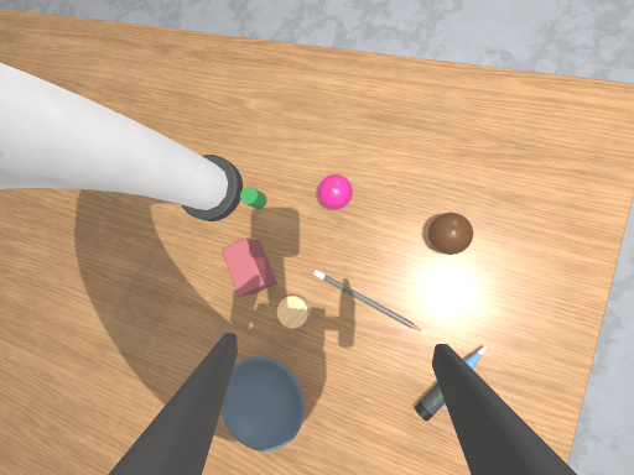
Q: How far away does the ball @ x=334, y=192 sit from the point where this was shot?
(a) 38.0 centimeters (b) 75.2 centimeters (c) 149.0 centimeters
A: a
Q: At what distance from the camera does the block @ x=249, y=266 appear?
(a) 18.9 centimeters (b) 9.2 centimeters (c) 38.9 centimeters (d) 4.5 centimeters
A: c
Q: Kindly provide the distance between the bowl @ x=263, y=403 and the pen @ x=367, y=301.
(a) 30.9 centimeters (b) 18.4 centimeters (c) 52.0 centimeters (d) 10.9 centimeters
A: b
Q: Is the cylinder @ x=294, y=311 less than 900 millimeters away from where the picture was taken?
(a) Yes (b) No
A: a
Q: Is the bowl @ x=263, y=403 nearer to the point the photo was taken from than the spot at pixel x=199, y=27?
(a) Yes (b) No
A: a
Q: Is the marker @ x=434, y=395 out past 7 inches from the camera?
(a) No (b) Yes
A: b
